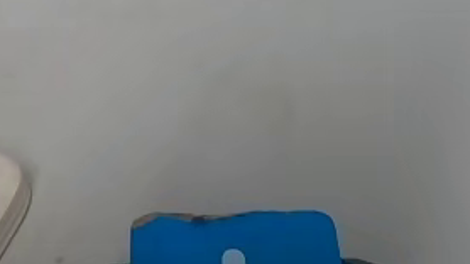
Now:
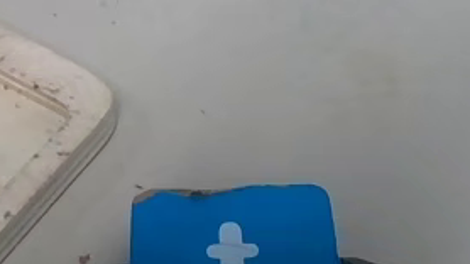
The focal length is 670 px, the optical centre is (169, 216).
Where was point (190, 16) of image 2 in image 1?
[86, 73]
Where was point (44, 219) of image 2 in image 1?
out of view
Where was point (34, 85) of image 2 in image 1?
out of view
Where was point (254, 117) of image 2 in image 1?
[161, 166]
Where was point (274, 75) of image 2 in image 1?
[175, 118]
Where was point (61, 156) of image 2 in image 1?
out of view
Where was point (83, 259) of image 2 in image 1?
out of view
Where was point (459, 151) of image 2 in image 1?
[362, 162]
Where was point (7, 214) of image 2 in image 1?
out of view
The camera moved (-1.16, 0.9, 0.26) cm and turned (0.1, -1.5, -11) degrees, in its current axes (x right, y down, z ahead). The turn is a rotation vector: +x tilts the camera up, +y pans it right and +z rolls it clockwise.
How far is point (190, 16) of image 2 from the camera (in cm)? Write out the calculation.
Same point in image 1: (86, 73)
Lens distortion: small
Corrected for the turn = (86, 73) rotated by (-0.1, 1.5, 11) degrees = (132, 63)
Parallax in x = 132 − 190 = -58 px
Pixels from centre = 132 − 169 = -37 px
Depth = (focal length × move right − pixels from centre × move ahead) / parallax = (670 × (-1.16) − (-37) × 0.26) / (-58) = (-777.2 − (-9.62)) / (-58) = -767.58 / (-58) = 13.2 cm
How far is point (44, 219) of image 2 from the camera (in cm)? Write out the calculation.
Same point in image 1: out of view, so can't triangulate
Depth ≈ 10.8 cm
